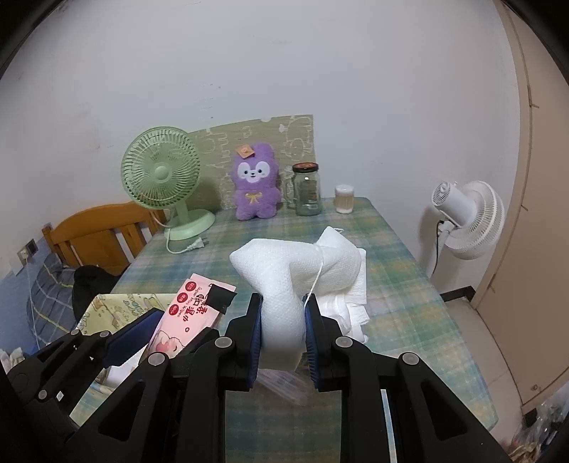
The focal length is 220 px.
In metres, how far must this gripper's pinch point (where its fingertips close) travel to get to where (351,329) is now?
0.047

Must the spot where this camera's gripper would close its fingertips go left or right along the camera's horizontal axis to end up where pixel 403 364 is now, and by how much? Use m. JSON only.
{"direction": "right", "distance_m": 0.043}

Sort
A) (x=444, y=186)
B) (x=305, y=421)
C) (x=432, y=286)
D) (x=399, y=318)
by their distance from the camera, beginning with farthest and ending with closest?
(x=444, y=186) > (x=432, y=286) > (x=399, y=318) > (x=305, y=421)

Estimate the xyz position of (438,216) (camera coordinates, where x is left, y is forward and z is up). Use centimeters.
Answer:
(-64.9, 74.1, 12.1)

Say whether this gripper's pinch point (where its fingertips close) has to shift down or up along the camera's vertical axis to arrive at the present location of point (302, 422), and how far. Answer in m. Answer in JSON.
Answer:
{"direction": "down", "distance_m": 0.168}

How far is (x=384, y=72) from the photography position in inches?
18.47

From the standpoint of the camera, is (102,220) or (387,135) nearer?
(387,135)

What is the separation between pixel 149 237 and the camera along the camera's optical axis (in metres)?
0.775

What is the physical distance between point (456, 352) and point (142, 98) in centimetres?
100.1

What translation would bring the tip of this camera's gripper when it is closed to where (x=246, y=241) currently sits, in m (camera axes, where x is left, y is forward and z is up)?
(0.091, 0.410, 0.047)

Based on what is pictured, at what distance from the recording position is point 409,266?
38.9 centimetres

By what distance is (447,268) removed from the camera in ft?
3.009

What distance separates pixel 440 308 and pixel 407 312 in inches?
2.66

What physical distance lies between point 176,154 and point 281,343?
19.92 inches

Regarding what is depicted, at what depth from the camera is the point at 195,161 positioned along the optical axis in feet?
1.609

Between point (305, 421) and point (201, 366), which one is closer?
point (201, 366)

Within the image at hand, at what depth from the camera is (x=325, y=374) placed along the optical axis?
67 millimetres

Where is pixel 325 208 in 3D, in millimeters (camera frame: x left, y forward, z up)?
(-131, 648, 111)

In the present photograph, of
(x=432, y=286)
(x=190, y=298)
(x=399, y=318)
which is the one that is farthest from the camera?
(x=432, y=286)

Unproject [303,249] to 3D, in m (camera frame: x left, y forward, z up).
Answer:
(-0.011, 0.117, -0.002)

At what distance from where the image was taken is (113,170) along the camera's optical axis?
0.613 meters

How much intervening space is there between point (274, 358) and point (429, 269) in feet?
3.295

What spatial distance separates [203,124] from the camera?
571mm

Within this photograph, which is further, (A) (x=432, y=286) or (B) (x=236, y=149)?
(B) (x=236, y=149)

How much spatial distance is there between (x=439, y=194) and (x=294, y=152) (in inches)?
19.21

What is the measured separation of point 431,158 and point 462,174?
7.73 inches

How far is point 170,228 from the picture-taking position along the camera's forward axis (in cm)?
61.9
